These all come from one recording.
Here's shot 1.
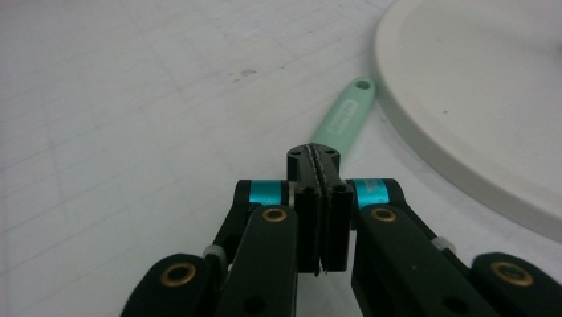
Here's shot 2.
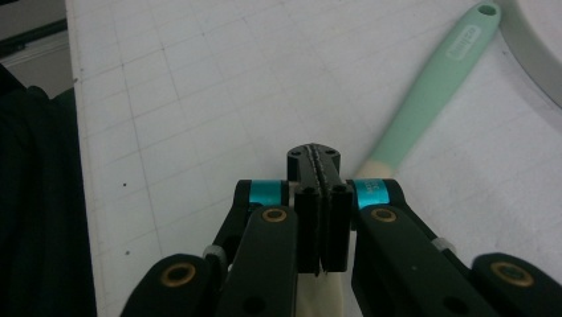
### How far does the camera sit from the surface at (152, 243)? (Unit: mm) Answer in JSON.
{"result_mm": 110}

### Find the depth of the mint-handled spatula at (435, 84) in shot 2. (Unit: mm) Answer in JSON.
{"result_mm": 124}

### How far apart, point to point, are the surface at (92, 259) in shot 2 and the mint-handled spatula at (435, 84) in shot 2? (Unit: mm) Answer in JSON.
{"result_mm": 158}

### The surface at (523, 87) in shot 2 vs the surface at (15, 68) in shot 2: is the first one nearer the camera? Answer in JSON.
{"result": true}

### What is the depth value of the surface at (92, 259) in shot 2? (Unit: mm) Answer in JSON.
{"result_mm": 111}

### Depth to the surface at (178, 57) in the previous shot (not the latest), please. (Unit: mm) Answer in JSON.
{"result_mm": 186}

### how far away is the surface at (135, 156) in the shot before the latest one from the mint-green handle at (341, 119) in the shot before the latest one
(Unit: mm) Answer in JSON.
{"result_mm": 101}

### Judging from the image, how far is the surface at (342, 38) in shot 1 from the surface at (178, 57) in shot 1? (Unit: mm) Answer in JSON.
{"result_mm": 107}

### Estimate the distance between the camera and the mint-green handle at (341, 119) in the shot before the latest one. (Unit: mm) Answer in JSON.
{"result_mm": 135}

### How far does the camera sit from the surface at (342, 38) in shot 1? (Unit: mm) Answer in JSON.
{"result_mm": 185}

